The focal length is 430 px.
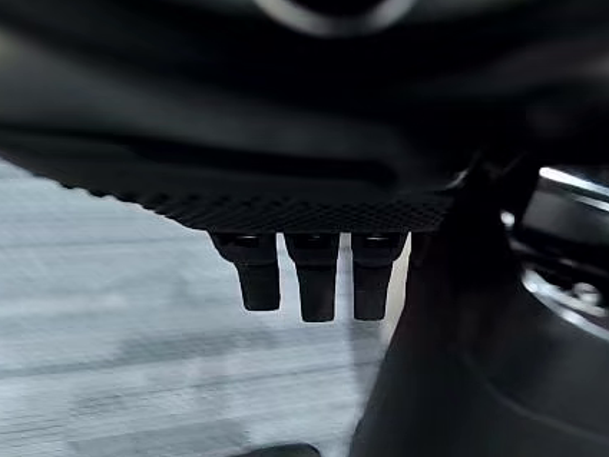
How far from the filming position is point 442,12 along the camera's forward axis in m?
0.044

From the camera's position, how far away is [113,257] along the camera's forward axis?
0.618m

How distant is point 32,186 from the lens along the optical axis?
2.079 feet

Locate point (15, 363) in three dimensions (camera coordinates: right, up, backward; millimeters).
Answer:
(-356, -170, -578)

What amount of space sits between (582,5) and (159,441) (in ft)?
2.082

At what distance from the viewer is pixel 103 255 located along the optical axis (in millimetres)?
617

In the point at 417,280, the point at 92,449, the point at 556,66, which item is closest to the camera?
the point at 556,66

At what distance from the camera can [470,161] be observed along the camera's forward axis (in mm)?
61

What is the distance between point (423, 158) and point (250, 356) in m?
0.572

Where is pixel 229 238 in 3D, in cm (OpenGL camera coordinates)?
(-2.1, -0.3, -12.7)

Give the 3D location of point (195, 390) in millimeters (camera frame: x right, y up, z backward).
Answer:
(-143, -215, -580)

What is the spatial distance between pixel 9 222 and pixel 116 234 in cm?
12.9

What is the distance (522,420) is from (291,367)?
569 mm

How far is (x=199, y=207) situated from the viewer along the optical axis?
0.271 feet

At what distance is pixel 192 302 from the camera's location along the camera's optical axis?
0.610 metres

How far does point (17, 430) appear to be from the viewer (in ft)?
1.832

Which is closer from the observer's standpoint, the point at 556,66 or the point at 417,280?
the point at 556,66

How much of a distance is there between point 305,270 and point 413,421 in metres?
0.083

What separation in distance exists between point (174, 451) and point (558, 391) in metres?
0.608

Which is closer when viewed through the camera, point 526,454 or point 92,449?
point 526,454

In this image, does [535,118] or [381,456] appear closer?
[535,118]

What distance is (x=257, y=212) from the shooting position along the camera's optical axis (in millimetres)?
85

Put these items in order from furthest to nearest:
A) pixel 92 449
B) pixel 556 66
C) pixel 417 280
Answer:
pixel 92 449, pixel 417 280, pixel 556 66
